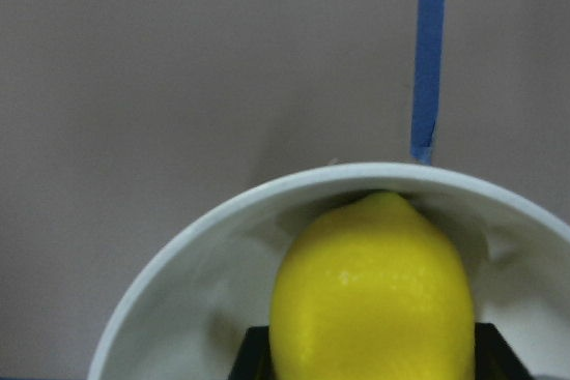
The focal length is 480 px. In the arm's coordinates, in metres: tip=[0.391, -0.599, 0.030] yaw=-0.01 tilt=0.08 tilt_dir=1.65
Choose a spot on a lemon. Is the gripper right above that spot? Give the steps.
Lemon: at (371, 321)
Where the gripper would land: (369, 348)
Offset right in the image ≈ 0.000 m
Offset up in the image ≈ 0.017 m
Image right, in the arm's axes = (cos(yaw), sin(yaw)) = (cos(-0.01), sin(-0.01)) = (1.000, -0.010)
Image up, in the arm's axes = (-sin(yaw), cos(yaw)) = (0.010, 1.000)
Move = offset right × image right + offset up × image up = 0.000 × (1.000, -0.010) + 0.017 × (0.010, 1.000) = (0.000, 0.017) m
New position = tip + move = (0.391, -0.599) + (0.000, 0.017) = (0.391, -0.582) m
Distance to move = √(0.000² + 0.017²) = 0.017 m
Lined up (within 0.02 m)? 0.017 < 0.02, so yes
